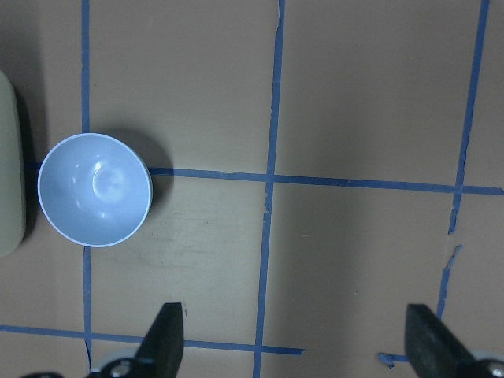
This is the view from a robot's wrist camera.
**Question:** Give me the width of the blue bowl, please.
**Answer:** 5.3 inches.

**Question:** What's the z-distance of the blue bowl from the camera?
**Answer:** 18.9 inches.

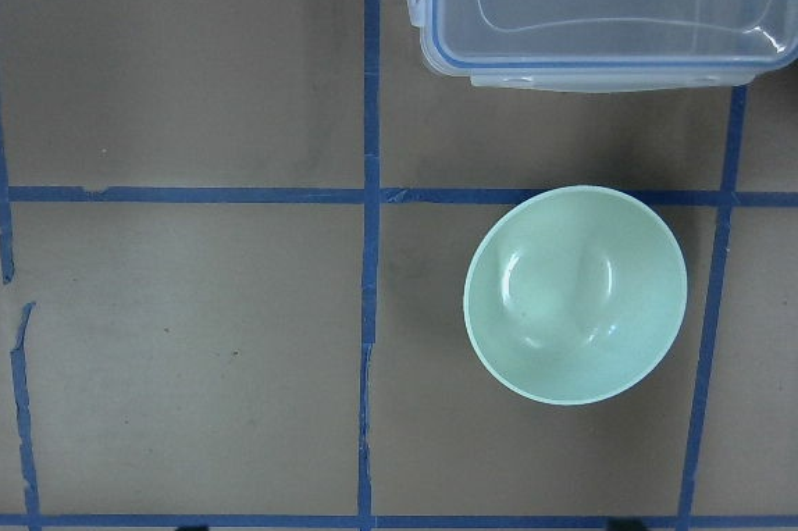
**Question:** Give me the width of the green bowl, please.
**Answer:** 5.2 inches.

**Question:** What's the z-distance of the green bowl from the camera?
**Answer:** 17.4 inches.

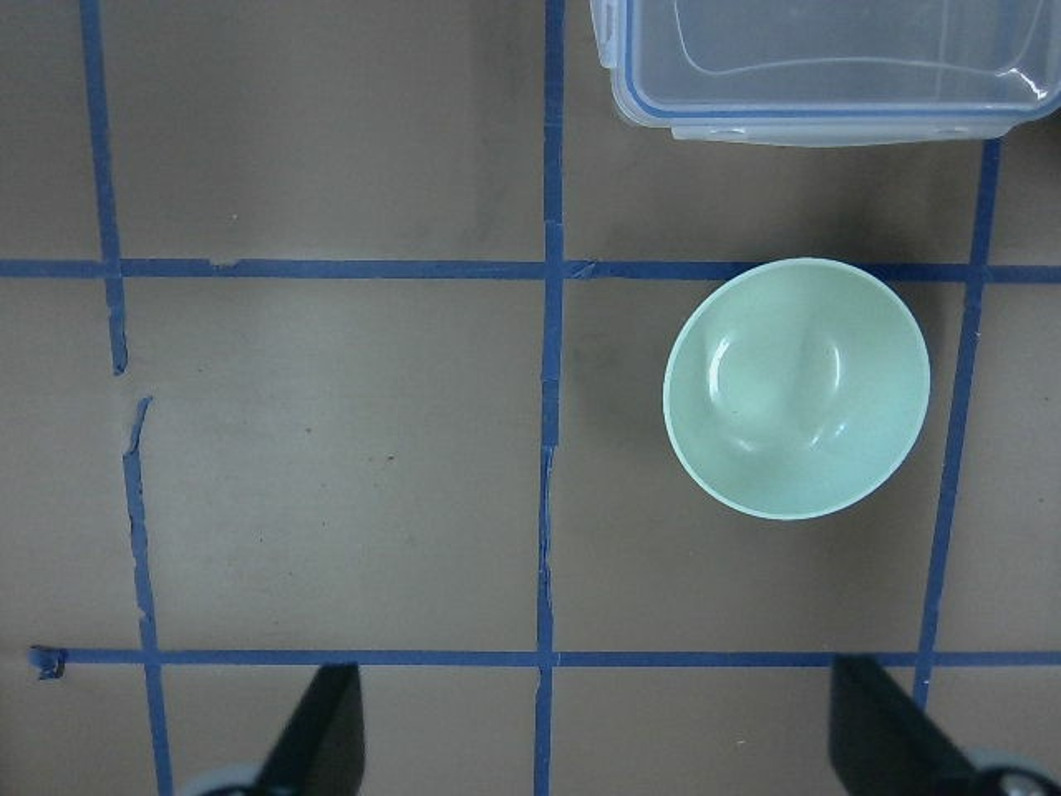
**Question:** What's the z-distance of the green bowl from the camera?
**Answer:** 17.4 inches.

